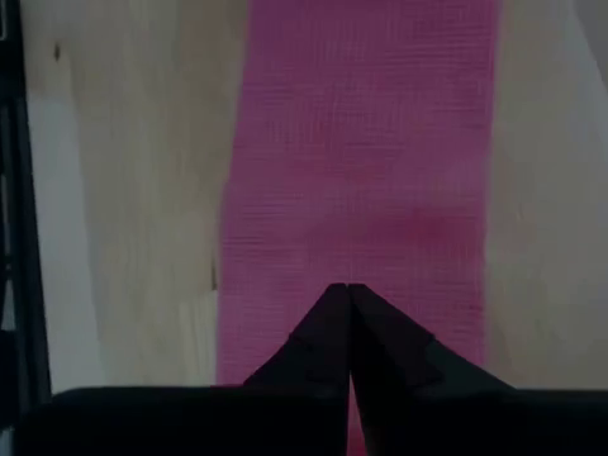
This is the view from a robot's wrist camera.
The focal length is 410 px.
As seen in the photo, which lies farther from the camera: the spot at pixel (607, 356) or the spot at pixel (205, 126)?
(A) the spot at pixel (607, 356) (B) the spot at pixel (205, 126)
Answer:
B
As seen in the photo, which lies farther from the camera: the spot at pixel (321, 317) or the spot at pixel (456, 242)?
(A) the spot at pixel (456, 242) (B) the spot at pixel (321, 317)
Answer:
A
what depth is the spot at pixel (395, 28) at
(A) 6 inches (B) 4 inches
Answer:
A
Depth of the spot at pixel (552, 60) from the viewer?
(A) 8 inches (B) 13 inches (C) 5 inches
Answer:
C
Tell me the distance between the camera and the spot at pixel (428, 255).
(A) 5 inches (B) 9 inches (C) 3 inches
Answer:
A
